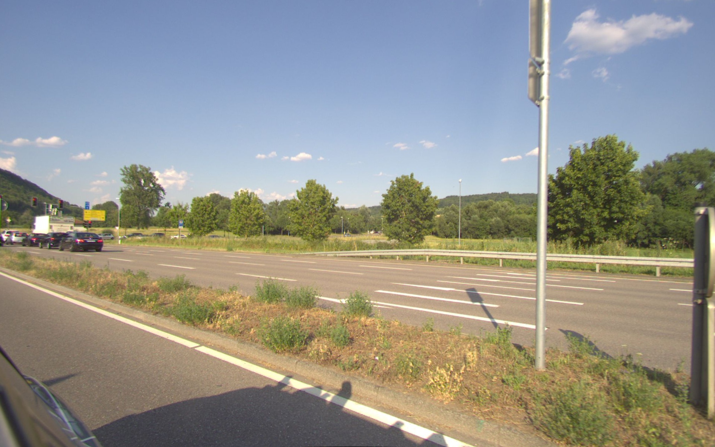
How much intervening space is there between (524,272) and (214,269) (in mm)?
13568

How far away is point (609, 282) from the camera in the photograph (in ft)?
44.1

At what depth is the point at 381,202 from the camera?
127 feet

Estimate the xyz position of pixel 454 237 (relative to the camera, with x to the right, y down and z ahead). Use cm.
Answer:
(668, 98, 2415)

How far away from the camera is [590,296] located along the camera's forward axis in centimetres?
933

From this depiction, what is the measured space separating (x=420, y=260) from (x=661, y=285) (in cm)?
1126

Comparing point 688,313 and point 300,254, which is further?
point 300,254

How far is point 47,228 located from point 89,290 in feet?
156

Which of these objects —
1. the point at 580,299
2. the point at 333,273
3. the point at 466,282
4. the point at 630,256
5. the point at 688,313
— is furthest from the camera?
the point at 630,256

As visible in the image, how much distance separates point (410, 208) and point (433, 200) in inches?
96.1

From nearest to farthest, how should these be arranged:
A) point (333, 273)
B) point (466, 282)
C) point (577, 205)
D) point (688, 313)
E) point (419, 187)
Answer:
1. point (688, 313)
2. point (466, 282)
3. point (333, 273)
4. point (577, 205)
5. point (419, 187)

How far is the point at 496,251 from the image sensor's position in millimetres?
22284

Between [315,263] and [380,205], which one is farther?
[380,205]

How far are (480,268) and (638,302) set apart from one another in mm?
9627

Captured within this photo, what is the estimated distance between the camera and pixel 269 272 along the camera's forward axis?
14.4m

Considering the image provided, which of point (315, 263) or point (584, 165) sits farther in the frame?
point (584, 165)

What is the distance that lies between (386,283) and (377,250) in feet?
47.0

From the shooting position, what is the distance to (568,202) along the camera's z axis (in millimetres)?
26254

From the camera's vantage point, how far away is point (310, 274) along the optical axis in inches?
539

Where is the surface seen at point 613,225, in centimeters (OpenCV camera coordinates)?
(1911, 27, 2720)

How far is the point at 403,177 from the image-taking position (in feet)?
126

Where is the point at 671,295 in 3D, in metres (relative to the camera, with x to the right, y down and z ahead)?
(8.51, 1.90, 9.88)

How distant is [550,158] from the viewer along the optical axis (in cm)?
313
